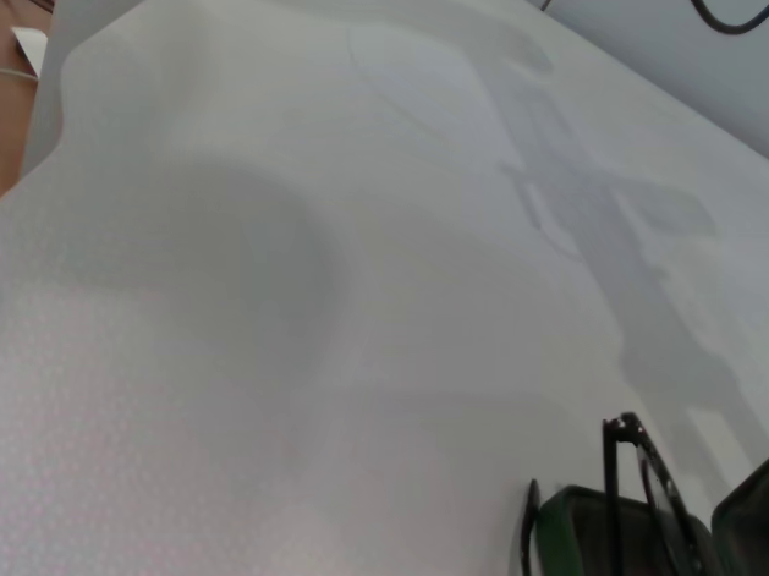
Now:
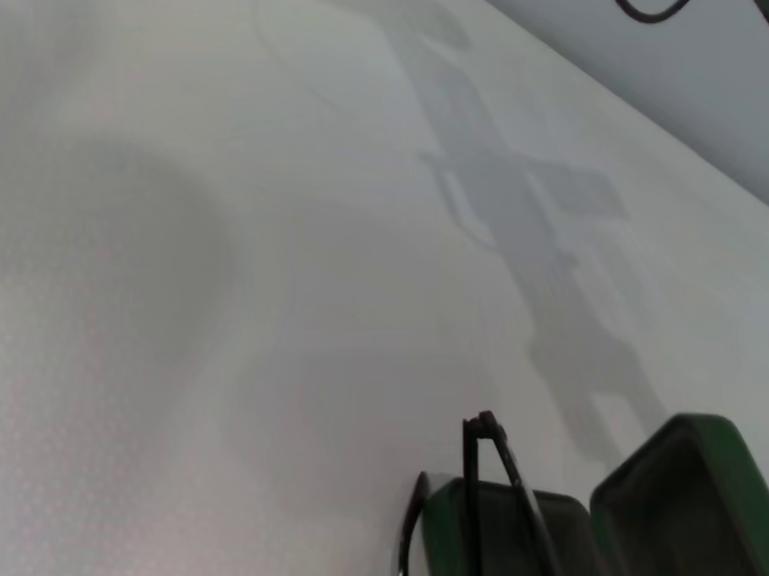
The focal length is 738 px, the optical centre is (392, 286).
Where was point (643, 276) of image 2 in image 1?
[734, 290]
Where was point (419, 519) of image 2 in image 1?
[533, 529]
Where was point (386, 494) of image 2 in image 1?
[497, 505]
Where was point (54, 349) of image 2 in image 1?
[179, 357]
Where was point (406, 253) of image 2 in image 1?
[497, 267]
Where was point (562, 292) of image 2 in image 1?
[654, 306]
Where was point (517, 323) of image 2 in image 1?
[612, 336]
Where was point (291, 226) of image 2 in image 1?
[386, 241]
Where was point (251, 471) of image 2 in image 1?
[366, 478]
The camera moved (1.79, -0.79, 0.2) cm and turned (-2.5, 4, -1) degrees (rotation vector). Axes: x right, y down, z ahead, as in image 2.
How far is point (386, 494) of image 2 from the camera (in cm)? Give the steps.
Same point in image 1: (497, 505)
Lens distortion: small
Without the rotation = (497, 505) rotated by (2.5, -4, 1) degrees = (440, 470)
Disparity in x = 440 - 386 = 54 px
Pixels from centre = 440 - 392 = 48 px
Depth = (focal length * move right - pixels from centre * move ahead) / disparity = (738 * 1.79 - 48 * 0.2) / 54 = (1321.02 - 9.6) / 54 = 1311.42 / 54 = 24.3 cm
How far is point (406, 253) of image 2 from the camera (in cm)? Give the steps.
Same point in image 1: (497, 267)
Lens distortion: small
Without the rotation = (497, 267) rotated by (2.5, -4, 1) degrees = (446, 236)
Disparity in x = 446 - 406 = 40 px
Pixels from centre = 446 - 392 = 54 px
Depth = (focal length * move right - pixels from centre * move ahead) / disparity = (738 * 1.79 - 54 * 0.2) / 40 = (1321.02 - 10.8) / 40 = 1310.22 / 40 = 32.8 cm
